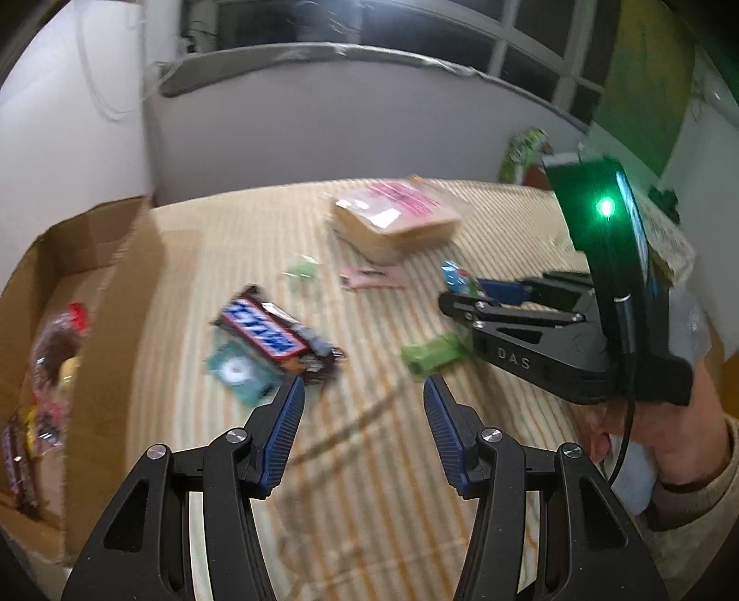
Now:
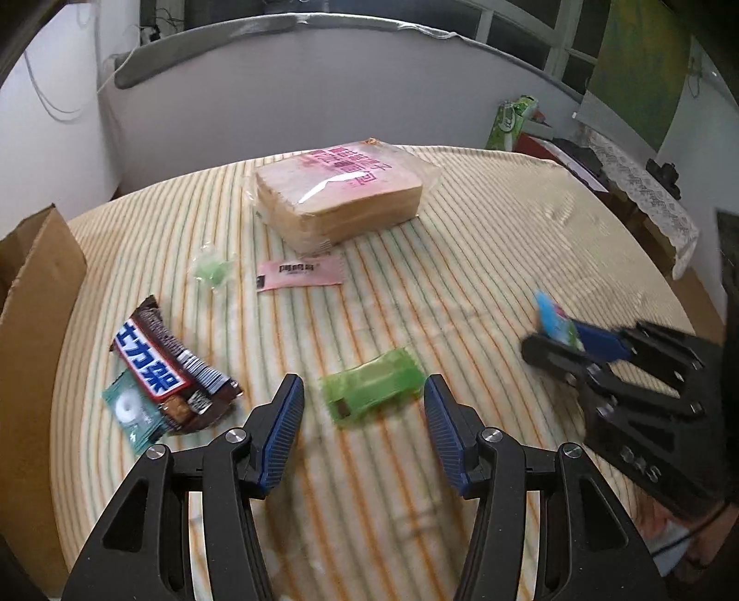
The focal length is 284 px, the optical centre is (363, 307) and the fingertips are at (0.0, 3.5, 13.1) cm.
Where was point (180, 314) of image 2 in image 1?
[278, 301]
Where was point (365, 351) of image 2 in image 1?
[427, 332]
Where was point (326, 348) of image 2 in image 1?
[400, 328]
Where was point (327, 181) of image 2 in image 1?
[394, 210]
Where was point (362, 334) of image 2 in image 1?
[424, 320]
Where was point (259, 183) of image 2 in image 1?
[339, 206]
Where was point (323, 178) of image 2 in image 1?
[391, 208]
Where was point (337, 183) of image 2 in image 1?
[402, 213]
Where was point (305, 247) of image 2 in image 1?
[380, 258]
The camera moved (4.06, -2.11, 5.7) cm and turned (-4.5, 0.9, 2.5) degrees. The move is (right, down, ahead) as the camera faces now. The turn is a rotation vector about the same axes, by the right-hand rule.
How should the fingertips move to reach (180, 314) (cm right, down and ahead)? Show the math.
Match in image 1: (278, 301)
Lens distortion: too large to triangulate
Depth ≈ 13.8 cm
Right of the camera ≈ -10.5 cm
Down from the camera ≈ 0.4 cm
Offset = (right, down, depth) − fingertips = (-10.5, 0.4, 13.8) − (0.0, 3.5, 13.1) = (-10.5, -3.1, 0.7) cm
Between the fingers? no
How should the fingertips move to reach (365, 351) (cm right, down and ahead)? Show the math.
Match in image 1: (427, 332)
Lens distortion: small
Corrected for the turn = (427, 332) rotated by (4.5, -0.9, -2.5) degrees = (423, 307)
Shift in x = 423 − 365 = 58 px
Pixels from centre = 423 − 363 = 60 px
Depth = (focal length × move right − pixels from centre × move ahead) / shift = (284 × 4.06 − 60 × 5.7) / 58 = (1153.04 − 342) / 58 = 811.04 / 58 = 14.0 cm
Right of the camera = (x − centre x) × depth / focal length = (365 − 363) × 14.0 / 284 = 0.1 cm
Down from the camera = (y − centre y) × depth / focal length = (351 − 307) × 14.0 / 284 = 2.2 cm
Offset = (right, down, depth) − fingertips = (0.1, 2.2, 14.0) − (0.0, 3.5, 13.1) = (0.1, -1.3, 0.9) cm
Between the fingers? maybe
